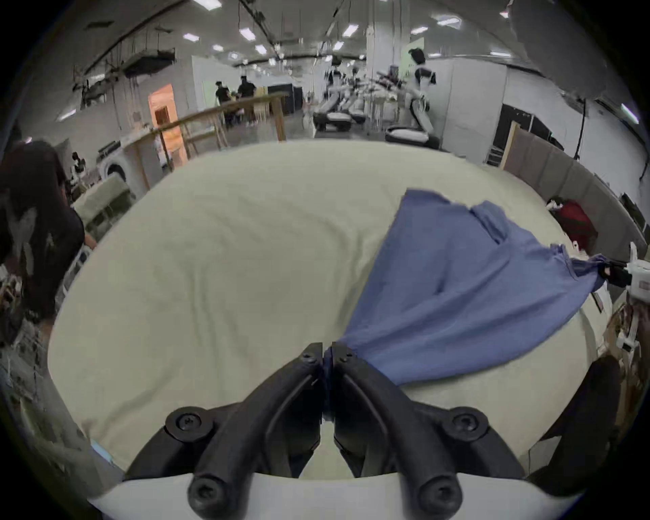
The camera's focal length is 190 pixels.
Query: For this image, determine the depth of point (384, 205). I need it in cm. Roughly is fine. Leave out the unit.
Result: 38
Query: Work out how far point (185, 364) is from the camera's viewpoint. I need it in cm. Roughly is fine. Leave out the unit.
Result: 16
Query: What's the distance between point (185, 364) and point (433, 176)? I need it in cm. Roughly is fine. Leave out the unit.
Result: 77
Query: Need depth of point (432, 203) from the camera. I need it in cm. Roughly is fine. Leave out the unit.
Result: 37
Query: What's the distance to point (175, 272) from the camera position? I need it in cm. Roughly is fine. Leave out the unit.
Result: 26
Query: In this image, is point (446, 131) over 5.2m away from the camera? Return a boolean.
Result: false
